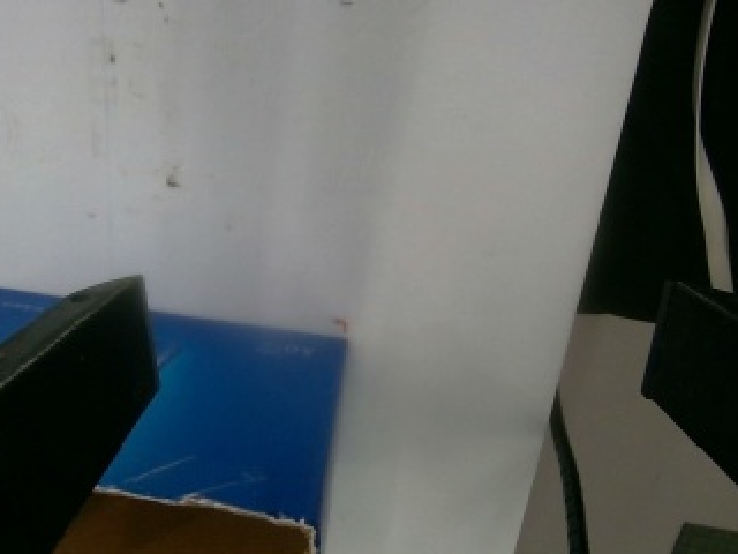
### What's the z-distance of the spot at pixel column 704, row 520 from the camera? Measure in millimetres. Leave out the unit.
1122

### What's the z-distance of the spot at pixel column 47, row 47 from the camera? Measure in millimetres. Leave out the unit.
280

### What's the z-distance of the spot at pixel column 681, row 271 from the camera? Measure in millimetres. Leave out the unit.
390

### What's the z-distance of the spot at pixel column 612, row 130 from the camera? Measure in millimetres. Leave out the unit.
288

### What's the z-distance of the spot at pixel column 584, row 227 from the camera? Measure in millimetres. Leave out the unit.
305

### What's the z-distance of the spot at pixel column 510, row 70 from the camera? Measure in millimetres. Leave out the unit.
280

